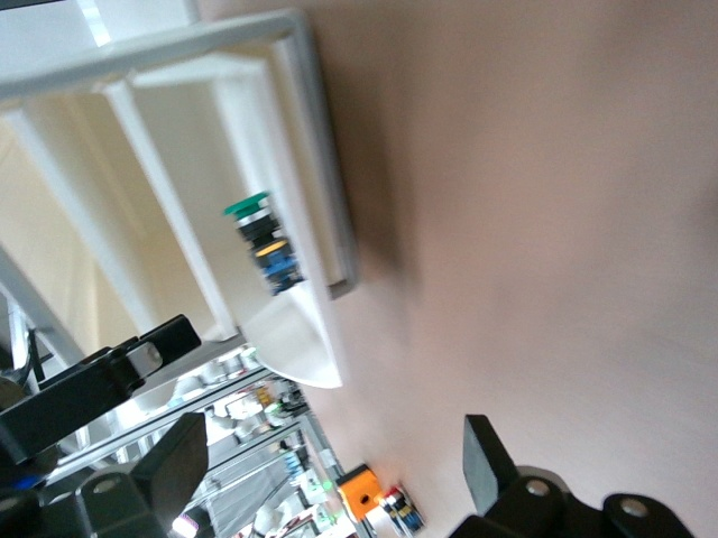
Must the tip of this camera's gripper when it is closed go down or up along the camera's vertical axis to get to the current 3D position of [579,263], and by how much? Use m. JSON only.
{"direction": "up", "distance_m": 0.067}

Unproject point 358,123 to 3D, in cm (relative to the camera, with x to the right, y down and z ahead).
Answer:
(-0.3, -12.0, 34.7)

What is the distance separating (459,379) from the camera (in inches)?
14.10

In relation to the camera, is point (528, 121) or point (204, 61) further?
point (204, 61)

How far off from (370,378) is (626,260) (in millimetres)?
481

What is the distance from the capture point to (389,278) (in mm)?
415

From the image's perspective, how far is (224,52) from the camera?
322 mm

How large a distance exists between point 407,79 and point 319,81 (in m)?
0.14

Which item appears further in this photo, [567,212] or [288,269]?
[288,269]

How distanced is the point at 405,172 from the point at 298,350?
22.3 centimetres

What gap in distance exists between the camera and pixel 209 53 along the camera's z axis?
0.32 meters

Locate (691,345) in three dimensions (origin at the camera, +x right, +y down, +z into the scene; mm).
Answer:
(126, 28, 165)

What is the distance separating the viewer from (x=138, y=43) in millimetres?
319

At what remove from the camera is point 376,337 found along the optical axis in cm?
52.4

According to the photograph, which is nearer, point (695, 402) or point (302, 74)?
point (695, 402)

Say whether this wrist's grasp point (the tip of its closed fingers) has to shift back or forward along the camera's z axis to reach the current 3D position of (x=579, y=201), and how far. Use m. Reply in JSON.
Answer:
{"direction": "forward", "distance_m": 0.021}

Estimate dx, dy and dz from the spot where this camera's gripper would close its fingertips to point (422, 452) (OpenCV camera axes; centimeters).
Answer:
(8.3, 15.6, 36.5)

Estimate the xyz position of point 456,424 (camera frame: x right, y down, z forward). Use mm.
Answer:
(87, 139, 401)

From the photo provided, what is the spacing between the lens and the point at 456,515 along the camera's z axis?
0.51 metres

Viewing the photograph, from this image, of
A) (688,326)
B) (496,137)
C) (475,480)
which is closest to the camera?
(475,480)

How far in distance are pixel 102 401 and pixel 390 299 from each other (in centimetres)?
25.6

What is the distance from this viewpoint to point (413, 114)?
272 millimetres

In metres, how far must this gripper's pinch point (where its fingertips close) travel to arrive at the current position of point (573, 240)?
0.14

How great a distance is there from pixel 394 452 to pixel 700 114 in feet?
2.05

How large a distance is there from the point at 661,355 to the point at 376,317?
1.099 feet

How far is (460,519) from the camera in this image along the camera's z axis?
502 millimetres

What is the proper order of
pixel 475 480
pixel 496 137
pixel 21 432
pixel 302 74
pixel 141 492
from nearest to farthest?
pixel 141 492 → pixel 475 480 → pixel 496 137 → pixel 21 432 → pixel 302 74
